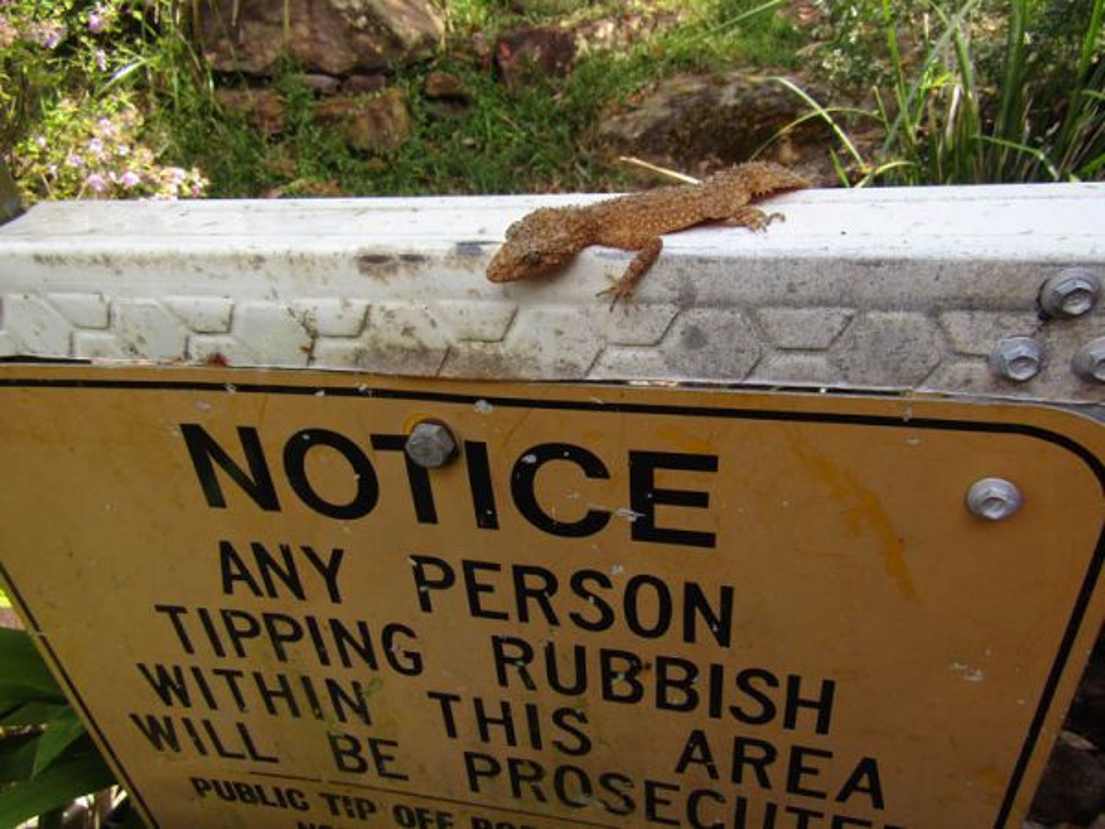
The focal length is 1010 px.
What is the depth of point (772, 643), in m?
0.287
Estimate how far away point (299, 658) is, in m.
0.332
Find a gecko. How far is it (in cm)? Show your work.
Pixel: (639, 221)
Endpoints: (488, 266), (805, 181)
Size in pixels = sqrt((805 - 488)^2 + (266 - 181)^2) = 328 px
Real size ≈ 8.5 cm
Distance from the camera = focal length * real size / size in pixels = 1010 * 8.5 / 328 = 26.2 cm
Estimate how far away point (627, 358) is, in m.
0.255
